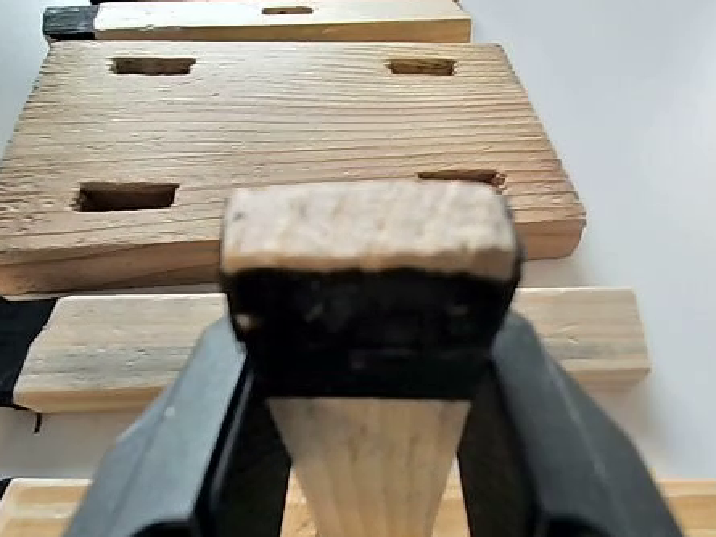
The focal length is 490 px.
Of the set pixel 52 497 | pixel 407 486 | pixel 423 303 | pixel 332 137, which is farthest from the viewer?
pixel 332 137

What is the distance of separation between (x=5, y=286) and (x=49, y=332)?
35 mm

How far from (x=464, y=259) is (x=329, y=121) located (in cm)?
14.5

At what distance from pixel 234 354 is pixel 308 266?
21 millimetres

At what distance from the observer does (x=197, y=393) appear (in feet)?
0.22

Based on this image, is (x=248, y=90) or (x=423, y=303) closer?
(x=423, y=303)

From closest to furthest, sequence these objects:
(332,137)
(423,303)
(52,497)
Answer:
(423,303), (52,497), (332,137)

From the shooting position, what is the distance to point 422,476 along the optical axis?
0.08m

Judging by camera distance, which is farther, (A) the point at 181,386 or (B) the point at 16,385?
(B) the point at 16,385

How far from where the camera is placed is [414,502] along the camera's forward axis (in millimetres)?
87

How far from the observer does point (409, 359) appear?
64 millimetres

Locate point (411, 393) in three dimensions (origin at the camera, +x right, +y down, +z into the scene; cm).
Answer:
(0.7, 1.7, 6.8)

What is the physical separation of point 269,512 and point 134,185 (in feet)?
0.43

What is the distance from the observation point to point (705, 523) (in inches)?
4.76

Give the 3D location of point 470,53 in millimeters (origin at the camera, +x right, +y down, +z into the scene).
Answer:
(51, -97, 219)

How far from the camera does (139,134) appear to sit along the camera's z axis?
18.4 cm

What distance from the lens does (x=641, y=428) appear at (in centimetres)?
14.9

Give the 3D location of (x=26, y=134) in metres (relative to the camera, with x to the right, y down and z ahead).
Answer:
(-0.119, -0.048, 0.186)

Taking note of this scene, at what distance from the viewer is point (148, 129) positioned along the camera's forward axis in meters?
0.19

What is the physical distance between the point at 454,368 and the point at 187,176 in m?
0.14

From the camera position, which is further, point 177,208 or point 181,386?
point 177,208

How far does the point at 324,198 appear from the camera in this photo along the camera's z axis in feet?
0.20
